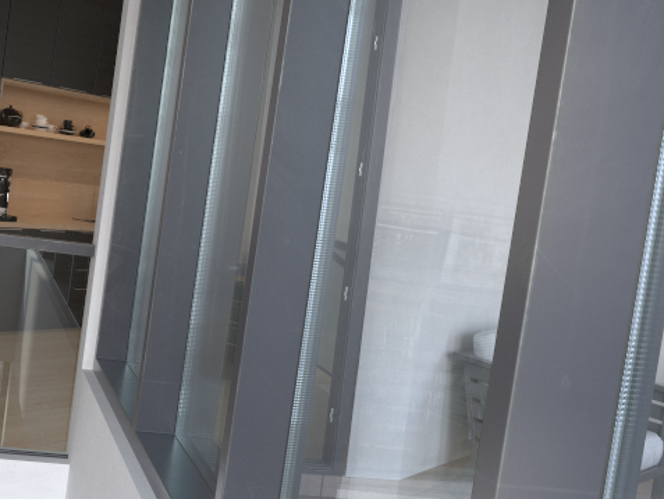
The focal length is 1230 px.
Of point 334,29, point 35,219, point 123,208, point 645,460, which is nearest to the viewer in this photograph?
point 645,460

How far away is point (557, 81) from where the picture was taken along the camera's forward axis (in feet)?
4.33

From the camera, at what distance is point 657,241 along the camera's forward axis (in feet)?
4.37

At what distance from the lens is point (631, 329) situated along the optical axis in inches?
53.5

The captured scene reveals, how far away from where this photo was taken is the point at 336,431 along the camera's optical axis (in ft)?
7.47

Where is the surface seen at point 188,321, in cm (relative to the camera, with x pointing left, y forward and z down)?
(44, 374, 22)

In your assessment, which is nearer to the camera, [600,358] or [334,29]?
[600,358]

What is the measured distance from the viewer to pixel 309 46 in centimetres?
250

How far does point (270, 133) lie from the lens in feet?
8.22

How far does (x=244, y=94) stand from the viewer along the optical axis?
3.39 metres

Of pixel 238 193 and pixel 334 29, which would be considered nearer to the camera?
pixel 334 29

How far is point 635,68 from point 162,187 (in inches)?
133

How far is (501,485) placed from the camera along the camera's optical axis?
52.6 inches

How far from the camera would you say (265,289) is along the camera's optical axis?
2520mm

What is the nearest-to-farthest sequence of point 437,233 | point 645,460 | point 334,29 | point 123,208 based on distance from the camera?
point 645,460
point 437,233
point 334,29
point 123,208

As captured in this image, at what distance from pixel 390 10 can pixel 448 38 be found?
0.32 m

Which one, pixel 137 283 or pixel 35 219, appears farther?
pixel 35 219

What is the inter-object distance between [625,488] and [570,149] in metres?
0.36

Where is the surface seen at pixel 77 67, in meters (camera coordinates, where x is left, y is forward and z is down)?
(1.98, 9.50, -1.42)

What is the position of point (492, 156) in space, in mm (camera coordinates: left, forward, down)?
(-224, 1766, -130)

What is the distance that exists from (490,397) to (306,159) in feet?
3.98

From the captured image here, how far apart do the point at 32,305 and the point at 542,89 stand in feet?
12.8

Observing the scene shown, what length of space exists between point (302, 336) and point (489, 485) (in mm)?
1220
